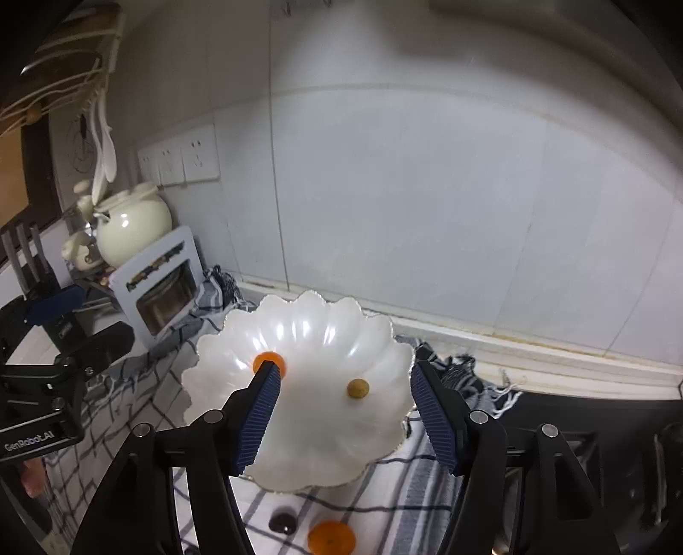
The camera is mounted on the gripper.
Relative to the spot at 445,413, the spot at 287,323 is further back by 308 millimetres.
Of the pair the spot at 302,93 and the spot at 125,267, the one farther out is the spot at 125,267.
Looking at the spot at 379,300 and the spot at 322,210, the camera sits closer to the spot at 322,210.
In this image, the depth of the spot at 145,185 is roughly 339 millimetres.
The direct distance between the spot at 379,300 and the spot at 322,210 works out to 155 millimetres.
